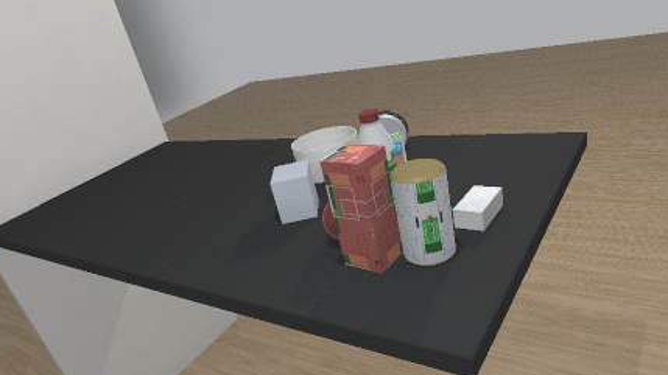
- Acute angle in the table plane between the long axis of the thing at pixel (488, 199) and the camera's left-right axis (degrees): 54
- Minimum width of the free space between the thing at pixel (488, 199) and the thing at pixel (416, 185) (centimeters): 4
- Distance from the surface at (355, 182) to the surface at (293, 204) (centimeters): 25
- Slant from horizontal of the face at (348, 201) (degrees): 90
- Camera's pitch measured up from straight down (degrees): 67
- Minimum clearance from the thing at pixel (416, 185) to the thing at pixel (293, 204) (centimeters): 20
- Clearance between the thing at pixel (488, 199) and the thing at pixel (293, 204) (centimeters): 23
